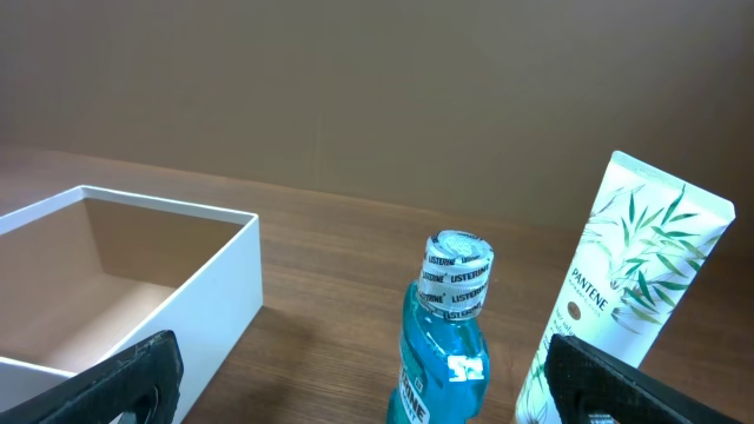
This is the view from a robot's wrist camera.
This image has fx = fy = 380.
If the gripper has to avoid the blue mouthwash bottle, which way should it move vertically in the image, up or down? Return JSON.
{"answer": "up"}
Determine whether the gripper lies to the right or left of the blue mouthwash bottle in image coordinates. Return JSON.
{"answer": "left"}
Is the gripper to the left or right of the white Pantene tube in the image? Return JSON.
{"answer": "left"}
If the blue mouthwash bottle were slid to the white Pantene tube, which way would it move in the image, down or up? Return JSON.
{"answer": "up"}
